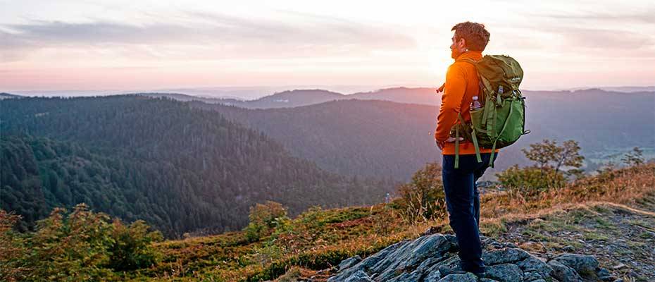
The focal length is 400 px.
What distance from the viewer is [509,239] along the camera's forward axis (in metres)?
6.60

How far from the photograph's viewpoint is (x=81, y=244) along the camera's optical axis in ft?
40.6

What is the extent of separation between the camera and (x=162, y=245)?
23.3m

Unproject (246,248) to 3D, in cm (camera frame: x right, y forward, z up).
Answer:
(-336, 1650, -447)

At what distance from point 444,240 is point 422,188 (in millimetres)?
7459

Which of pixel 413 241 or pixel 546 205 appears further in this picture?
pixel 546 205

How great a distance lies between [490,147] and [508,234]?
303cm

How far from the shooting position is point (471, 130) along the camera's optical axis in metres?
4.41

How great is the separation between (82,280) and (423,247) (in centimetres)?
1031

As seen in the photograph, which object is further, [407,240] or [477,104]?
[407,240]

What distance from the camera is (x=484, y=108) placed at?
432 cm

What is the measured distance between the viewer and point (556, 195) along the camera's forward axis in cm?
1091

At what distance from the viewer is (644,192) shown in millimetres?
10266

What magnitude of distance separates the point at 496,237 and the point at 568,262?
1.40 m

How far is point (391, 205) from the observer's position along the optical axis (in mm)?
15062

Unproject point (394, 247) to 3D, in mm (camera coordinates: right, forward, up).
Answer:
(1134, 6758, -1818)

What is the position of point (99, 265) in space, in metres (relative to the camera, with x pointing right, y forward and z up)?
(-9.07, 15.79, -4.95)

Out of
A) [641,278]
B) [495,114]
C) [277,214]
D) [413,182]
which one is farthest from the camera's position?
[277,214]

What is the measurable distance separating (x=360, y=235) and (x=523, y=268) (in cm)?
659

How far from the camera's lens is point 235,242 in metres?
19.7

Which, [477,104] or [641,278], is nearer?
[477,104]

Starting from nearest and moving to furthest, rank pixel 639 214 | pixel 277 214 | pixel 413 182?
1. pixel 639 214
2. pixel 413 182
3. pixel 277 214

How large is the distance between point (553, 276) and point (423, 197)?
7819mm
